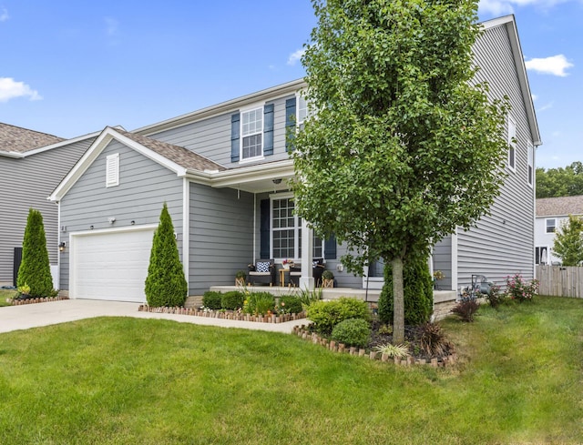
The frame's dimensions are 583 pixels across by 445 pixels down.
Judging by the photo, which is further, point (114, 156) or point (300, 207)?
point (114, 156)

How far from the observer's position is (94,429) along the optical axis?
4012mm

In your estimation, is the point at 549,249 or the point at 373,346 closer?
the point at 373,346

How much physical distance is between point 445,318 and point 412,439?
5204 mm

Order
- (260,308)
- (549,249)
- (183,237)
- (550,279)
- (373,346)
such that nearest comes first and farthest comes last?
(373,346) → (260,308) → (183,237) → (550,279) → (549,249)

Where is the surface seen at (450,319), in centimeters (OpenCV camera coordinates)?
(302, 185, 855)

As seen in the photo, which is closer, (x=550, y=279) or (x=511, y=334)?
(x=511, y=334)

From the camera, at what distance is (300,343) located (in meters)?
6.32

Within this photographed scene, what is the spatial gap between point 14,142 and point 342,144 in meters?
17.6

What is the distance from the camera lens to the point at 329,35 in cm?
662

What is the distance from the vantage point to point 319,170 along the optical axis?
6.48 m

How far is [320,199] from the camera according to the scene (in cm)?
625

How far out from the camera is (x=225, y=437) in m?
3.85

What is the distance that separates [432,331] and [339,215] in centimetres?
207

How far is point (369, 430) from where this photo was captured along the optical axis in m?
3.97

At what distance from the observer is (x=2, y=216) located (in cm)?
1714

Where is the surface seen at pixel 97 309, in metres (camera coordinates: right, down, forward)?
(-4.51, 2.04, 10.48)

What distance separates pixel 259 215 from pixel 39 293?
668 centimetres

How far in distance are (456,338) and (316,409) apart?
11.6ft

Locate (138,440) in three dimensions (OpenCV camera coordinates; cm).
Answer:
(-130, 186, 382)

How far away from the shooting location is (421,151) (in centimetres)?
590

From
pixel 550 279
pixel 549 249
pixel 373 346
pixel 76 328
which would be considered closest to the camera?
pixel 373 346

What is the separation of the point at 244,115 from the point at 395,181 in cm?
890
